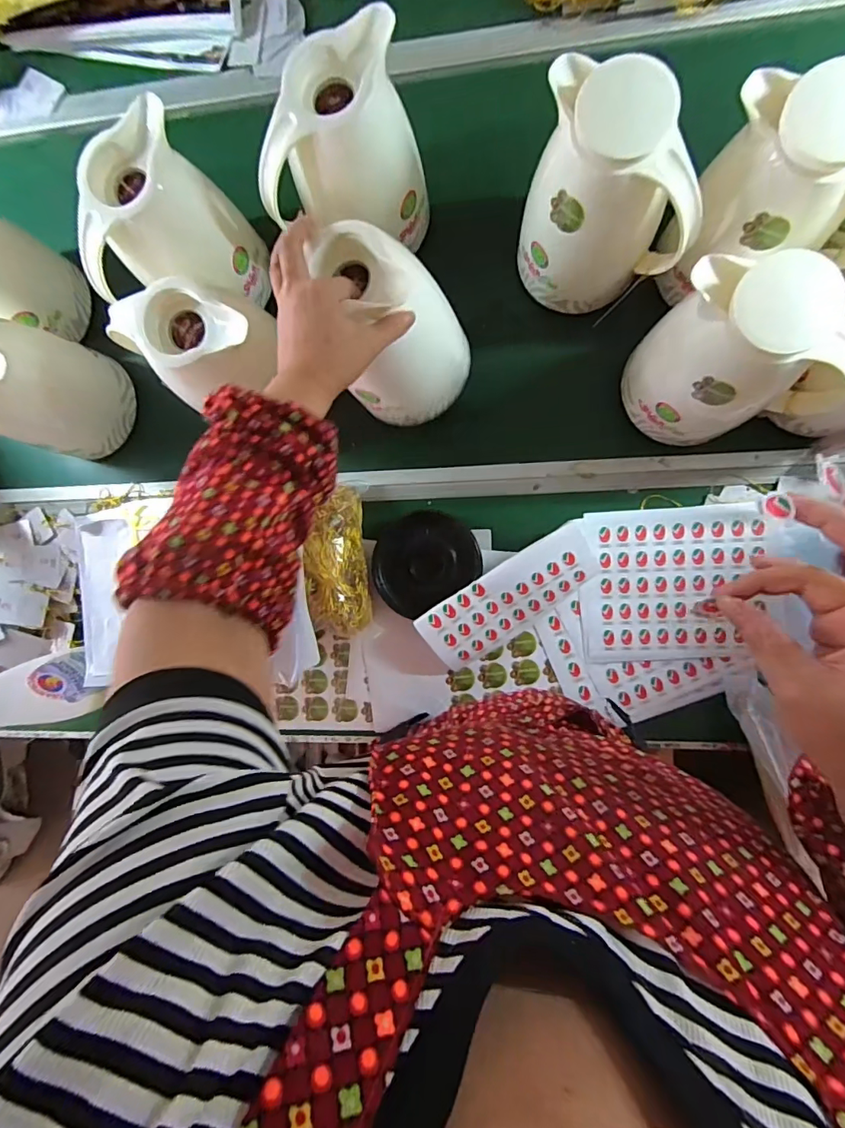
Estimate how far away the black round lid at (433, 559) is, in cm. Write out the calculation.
Edges: (374, 588), (469, 528)
Physical size ≈ 14.3 cm
Size in pixels = sqrt((469 - 374)^2 + (588 - 528)^2) = 112 px
Focal length ≈ 490 px
Distance = focal length * physical size / size in pixels = 490 * 14.3 / 112 = 62.6 cm
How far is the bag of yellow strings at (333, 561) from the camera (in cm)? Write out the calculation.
Edges: (335, 487), (352, 635)
Physical size ≈ 18.3 cm
Size in pixels = sqrt((352 - 335)^2 + (635 - 487)^2) = 149 px
Distance = focal length * physical size / size in pixels = 490 * 18.3 / 149 = 60.2 cm
